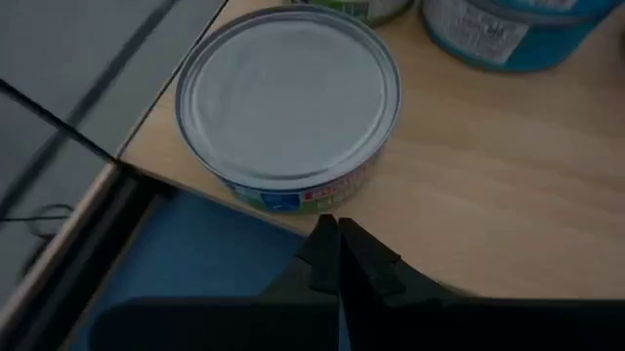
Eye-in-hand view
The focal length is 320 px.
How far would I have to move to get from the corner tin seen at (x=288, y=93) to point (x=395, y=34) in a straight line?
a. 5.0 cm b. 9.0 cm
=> b
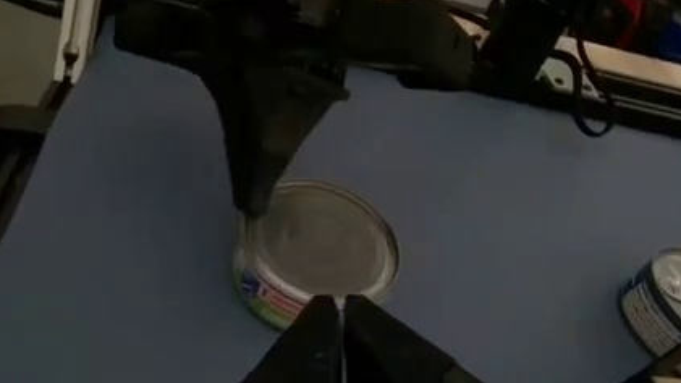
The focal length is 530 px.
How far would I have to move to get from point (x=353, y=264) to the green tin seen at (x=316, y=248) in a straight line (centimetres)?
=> 2.1 cm
